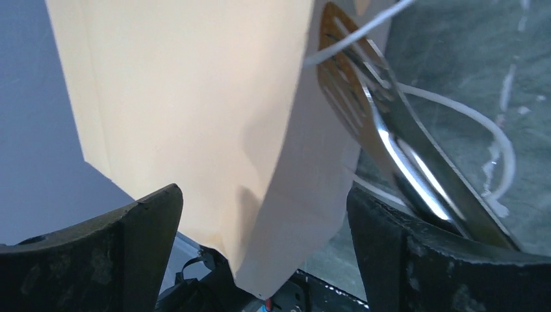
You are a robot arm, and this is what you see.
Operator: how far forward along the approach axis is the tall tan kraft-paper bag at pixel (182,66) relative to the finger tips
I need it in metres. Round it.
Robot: 0.07
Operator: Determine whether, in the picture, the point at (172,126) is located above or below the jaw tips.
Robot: above
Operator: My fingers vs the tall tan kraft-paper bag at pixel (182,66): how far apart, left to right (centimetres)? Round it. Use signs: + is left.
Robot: 5
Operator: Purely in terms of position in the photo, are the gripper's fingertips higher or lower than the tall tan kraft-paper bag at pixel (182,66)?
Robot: lower
